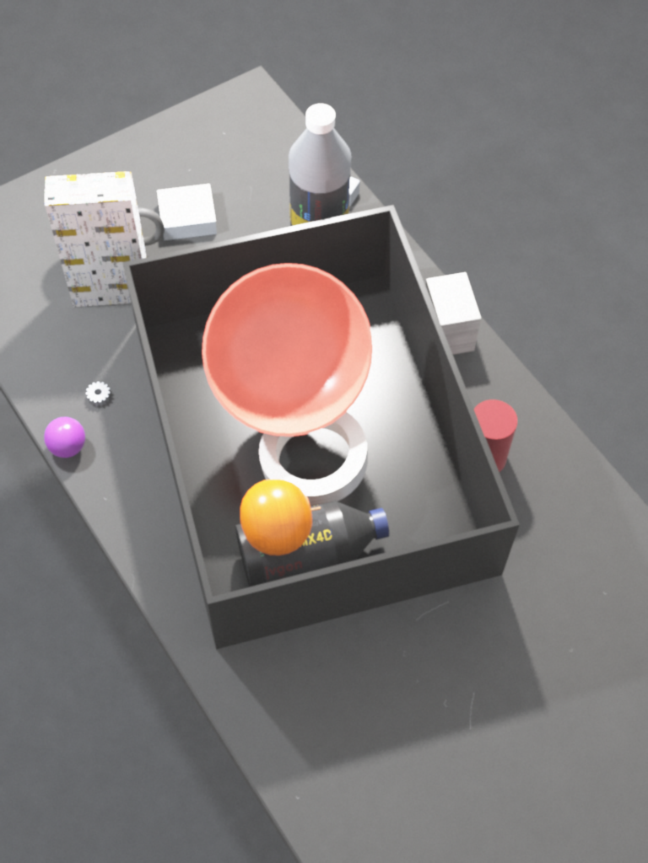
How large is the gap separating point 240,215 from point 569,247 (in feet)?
3.42

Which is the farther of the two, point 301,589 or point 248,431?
point 248,431

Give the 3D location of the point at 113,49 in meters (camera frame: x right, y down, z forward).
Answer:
(-0.444, -0.807, 2.617)

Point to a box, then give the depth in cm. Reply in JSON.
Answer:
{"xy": [187, 211], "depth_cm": 146.8}

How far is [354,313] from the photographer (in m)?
1.26

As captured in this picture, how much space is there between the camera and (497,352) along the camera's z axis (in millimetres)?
1405

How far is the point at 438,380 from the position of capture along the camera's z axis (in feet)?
4.32

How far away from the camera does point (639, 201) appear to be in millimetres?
2428

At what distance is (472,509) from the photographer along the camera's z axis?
1.30 metres

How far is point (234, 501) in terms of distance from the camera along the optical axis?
130.4 cm

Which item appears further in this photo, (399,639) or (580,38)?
(580,38)

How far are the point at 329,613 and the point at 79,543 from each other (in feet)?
3.01

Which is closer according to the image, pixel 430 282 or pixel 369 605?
pixel 369 605

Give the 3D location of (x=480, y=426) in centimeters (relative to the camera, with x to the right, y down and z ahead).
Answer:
(15.4, -0.5, 121.7)

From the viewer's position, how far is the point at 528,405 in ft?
4.50

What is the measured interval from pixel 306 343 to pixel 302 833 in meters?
0.48

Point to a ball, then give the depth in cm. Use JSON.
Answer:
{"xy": [64, 437], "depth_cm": 129.8}

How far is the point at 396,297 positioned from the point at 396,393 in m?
0.12

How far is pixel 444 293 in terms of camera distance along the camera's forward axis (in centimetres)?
136.5
